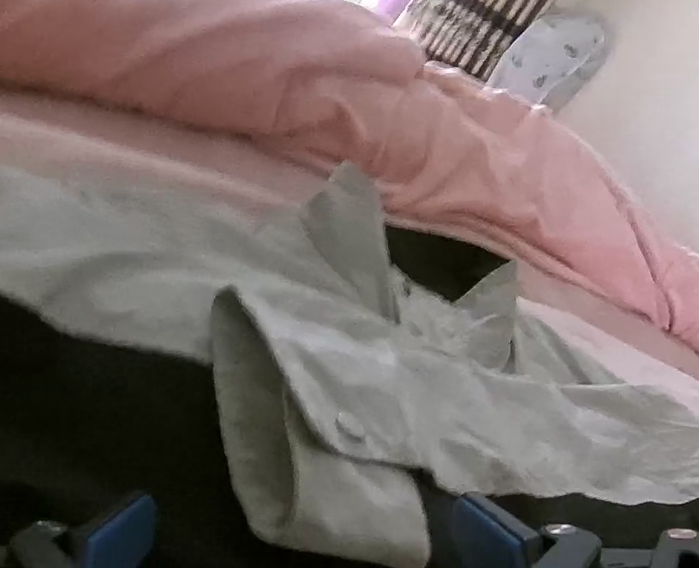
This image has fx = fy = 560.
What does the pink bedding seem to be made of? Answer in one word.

Fabric

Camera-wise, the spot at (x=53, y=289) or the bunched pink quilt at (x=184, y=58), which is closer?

spot at (x=53, y=289)

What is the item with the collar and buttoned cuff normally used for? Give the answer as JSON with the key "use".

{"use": "wearing on the upper body"}

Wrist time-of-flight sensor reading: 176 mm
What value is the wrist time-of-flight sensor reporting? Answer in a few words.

176 mm

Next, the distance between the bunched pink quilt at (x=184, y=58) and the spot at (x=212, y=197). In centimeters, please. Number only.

15.7

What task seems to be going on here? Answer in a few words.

Folding a shirt

